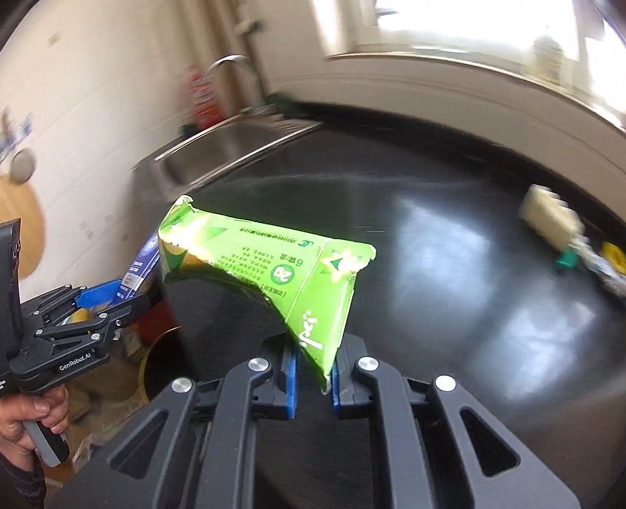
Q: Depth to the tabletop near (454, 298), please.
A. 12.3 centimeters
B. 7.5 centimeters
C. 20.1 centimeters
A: C. 20.1 centimeters
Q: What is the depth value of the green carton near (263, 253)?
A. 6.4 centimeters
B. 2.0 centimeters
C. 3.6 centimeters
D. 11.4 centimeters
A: D. 11.4 centimeters
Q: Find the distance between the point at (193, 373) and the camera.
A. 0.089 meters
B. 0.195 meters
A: B. 0.195 meters
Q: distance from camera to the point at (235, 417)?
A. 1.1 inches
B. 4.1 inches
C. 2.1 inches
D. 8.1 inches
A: C. 2.1 inches
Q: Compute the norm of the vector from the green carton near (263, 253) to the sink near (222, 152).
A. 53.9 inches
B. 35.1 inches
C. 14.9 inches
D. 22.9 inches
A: D. 22.9 inches
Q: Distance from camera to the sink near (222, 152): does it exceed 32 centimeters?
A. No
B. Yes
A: B. Yes
